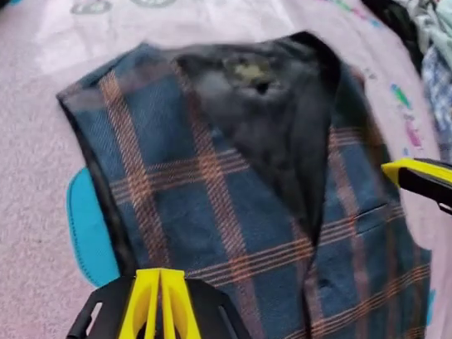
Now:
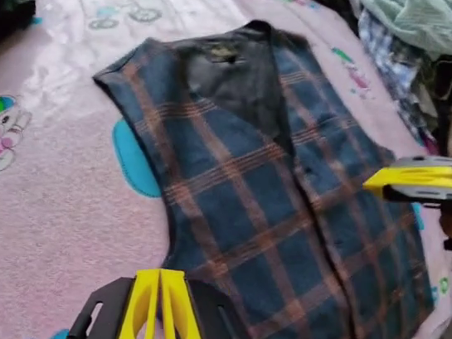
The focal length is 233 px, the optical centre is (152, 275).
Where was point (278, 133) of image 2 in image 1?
[302, 216]
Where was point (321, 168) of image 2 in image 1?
[341, 273]
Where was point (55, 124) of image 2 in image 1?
[1, 166]
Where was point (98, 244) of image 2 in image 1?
[44, 336]
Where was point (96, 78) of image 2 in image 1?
[61, 99]
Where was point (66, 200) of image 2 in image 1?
[10, 278]
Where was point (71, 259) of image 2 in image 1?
out of view
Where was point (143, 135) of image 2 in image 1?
[107, 203]
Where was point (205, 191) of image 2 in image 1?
hidden
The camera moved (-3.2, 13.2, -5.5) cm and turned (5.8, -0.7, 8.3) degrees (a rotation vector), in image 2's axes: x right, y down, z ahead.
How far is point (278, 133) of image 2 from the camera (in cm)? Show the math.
In image 1: (302, 216)
Lens distortion: too large to triangulate
Depth: about 25.0 cm
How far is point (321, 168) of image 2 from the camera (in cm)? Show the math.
In image 1: (341, 273)
Lens distortion: too large to triangulate
Depth: about 24.5 cm
